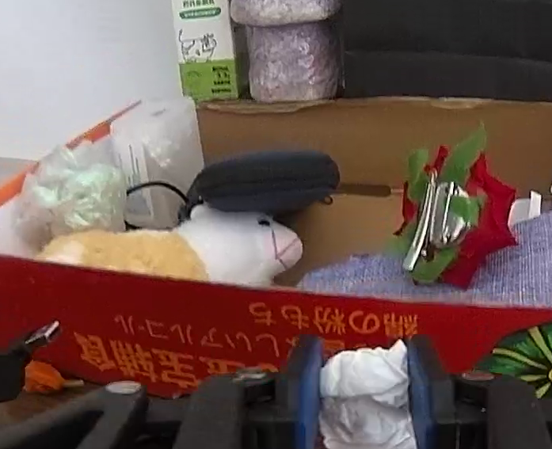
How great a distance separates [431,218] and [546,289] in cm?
5.8

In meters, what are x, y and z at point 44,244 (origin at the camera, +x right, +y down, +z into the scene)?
(-0.130, 0.011, 0.312)

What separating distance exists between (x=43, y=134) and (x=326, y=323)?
0.977 metres

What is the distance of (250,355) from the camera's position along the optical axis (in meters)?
0.221

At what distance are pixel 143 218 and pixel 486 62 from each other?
1.183 feet

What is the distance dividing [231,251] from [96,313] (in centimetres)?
7.7

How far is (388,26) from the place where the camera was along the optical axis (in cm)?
55.9

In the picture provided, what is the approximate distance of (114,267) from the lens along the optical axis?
0.841 ft

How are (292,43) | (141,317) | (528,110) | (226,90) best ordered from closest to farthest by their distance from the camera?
(141,317)
(528,110)
(292,43)
(226,90)

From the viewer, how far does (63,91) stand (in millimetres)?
967

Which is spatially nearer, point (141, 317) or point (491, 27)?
point (141, 317)

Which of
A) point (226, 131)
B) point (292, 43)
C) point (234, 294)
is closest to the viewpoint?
point (234, 294)

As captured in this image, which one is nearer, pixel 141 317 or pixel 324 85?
pixel 141 317

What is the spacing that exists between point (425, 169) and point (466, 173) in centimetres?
2.1

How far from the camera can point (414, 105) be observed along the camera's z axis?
0.381m

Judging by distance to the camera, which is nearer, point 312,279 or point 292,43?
point 312,279

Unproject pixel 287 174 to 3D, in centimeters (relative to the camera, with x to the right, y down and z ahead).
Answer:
(0.5, -2.4, 29.1)

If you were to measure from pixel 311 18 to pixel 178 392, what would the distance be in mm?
460

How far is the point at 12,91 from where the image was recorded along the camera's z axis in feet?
3.383

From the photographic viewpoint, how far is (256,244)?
296mm

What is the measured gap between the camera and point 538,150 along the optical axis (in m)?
0.365

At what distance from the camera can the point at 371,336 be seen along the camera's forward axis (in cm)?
19.7

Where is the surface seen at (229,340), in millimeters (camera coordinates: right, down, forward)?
(-18, 43, 219)
